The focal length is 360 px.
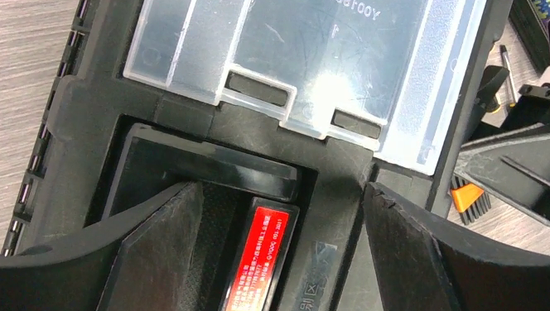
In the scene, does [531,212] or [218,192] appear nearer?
[218,192]

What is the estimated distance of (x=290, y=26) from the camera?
0.447 feet

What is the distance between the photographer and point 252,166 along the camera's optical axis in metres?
0.140

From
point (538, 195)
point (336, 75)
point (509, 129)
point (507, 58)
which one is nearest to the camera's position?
point (336, 75)

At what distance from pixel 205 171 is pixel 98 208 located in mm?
39

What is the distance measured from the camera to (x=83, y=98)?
0.121 meters

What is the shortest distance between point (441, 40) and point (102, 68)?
139mm

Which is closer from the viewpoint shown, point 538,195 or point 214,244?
point 214,244

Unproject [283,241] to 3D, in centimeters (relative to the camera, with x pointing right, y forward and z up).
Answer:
(0.4, 14.9, -3.6)

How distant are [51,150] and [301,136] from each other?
89 millimetres

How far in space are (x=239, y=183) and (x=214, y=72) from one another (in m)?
0.043

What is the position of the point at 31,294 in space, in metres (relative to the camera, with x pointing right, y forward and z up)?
(-0.037, 0.055, -0.021)

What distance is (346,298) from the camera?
159mm

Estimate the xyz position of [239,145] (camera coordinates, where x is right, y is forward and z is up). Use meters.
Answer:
(-0.013, 0.138, 0.004)

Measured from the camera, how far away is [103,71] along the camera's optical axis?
0.121 meters

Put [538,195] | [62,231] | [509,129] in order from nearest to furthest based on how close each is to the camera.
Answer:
[62,231], [538,195], [509,129]

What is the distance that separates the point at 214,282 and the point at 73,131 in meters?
0.079

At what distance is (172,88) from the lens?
128 millimetres

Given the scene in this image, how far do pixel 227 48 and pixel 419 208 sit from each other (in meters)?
0.086

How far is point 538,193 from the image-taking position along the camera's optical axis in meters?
0.235

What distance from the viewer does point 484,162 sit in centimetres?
22.5

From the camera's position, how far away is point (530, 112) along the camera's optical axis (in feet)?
0.961

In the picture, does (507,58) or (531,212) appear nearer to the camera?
(531,212)
